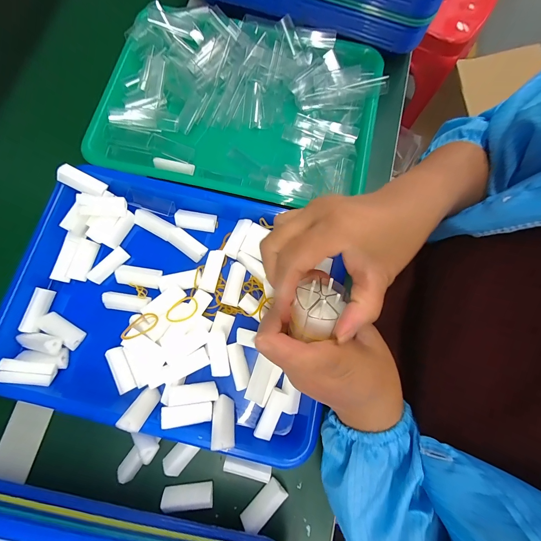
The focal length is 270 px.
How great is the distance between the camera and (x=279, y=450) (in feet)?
0.816

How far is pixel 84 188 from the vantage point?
0.297 meters

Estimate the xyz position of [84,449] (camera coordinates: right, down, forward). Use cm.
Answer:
(-19.5, 18.7, 27.5)

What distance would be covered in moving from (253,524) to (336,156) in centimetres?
39.2

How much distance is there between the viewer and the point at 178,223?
0.312 meters

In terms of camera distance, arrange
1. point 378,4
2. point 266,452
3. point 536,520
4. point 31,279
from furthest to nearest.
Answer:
point 378,4
point 31,279
point 266,452
point 536,520

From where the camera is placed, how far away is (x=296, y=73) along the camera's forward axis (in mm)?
349

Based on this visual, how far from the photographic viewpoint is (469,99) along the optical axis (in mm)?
721

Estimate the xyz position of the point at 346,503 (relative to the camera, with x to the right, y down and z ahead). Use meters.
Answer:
(0.058, 0.180, 0.207)

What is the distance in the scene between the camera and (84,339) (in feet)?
0.919

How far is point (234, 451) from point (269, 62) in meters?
0.433

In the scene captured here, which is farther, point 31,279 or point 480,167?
point 31,279

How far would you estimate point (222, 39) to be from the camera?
35.0 centimetres

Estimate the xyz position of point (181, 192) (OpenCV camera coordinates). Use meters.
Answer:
(-0.102, -0.088, 0.303)

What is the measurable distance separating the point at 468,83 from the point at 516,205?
2.413 ft

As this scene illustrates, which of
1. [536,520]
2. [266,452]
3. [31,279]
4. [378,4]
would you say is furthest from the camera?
[378,4]

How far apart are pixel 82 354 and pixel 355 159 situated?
378 millimetres

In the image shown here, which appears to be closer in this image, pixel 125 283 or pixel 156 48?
pixel 125 283

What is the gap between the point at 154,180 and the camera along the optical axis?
0.304 metres

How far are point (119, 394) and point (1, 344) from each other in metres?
0.126

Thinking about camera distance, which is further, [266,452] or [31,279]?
[31,279]

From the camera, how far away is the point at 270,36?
34.9 cm

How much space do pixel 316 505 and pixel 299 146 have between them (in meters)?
0.393
